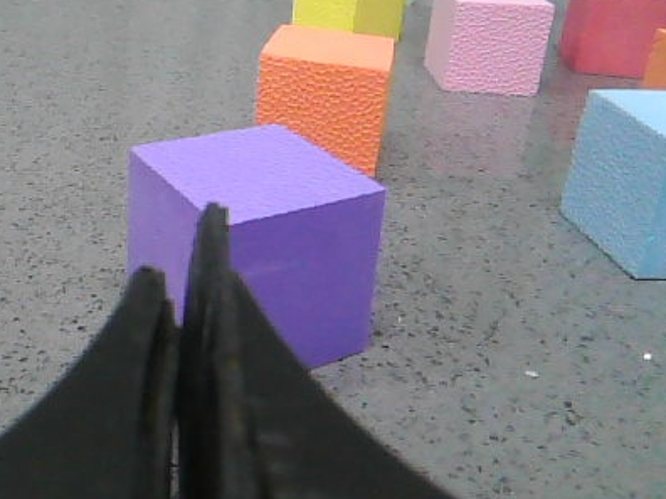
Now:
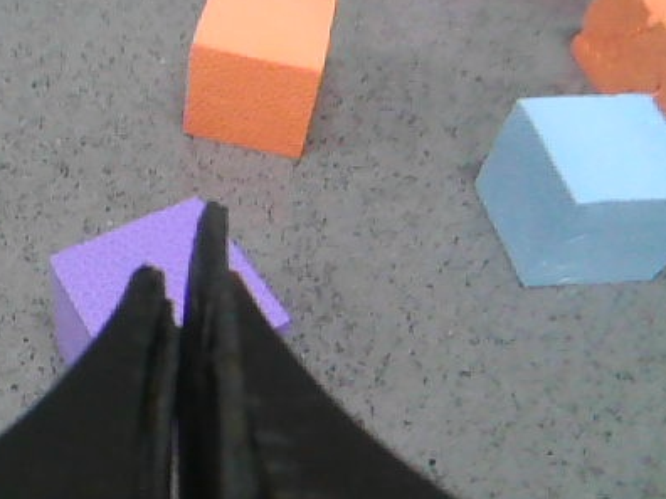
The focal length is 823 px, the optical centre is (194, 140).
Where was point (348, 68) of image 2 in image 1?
[411, 138]
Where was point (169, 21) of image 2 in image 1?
[230, 106]
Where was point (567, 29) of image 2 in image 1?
hidden
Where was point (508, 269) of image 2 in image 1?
[614, 267]
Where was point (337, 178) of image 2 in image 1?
[413, 203]
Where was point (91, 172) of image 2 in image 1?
hidden
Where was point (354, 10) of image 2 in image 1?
[409, 107]
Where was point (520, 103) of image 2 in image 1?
[593, 94]
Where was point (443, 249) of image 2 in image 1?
[538, 251]
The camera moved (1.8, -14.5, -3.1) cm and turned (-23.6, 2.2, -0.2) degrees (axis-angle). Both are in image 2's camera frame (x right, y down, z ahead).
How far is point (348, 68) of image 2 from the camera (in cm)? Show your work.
Same point in image 1: (411, 138)
Lens distortion: small
Corrected for the turn = (411, 138) rotated by (23.6, -2.2, 0.2) degrees = (396, -219)
Shift in y = -219 - 68 = -287 px
Pixels from centre = -219 - 140 = -359 px
Depth = (focal length * move down - pixels from centre * move ahead) / shift = (823 * (-14.5) - (-359) * (-3.1)) / (-287) = (-11933.5 - 1112.9) / (-287) = -13046.4 / (-287) = 45.5 cm
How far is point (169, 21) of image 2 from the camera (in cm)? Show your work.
Same point in image 1: (230, 106)
Lens distortion: small
Corrected for the turn = (230, 106) rotated by (23.6, -2.2, 0.2) degrees = (201, -261)
Shift in y = -261 - 21 = -282 px
Pixels from centre = -261 - 140 = -401 px
Depth = (focal length * move down - pixels from centre * move ahead) / shift = (823 * (-14.5) - (-401) * (-3.1)) / (-282) = (-11933.5 - 1243.1) / (-282) = -13176.6 / (-282) = 46.7 cm
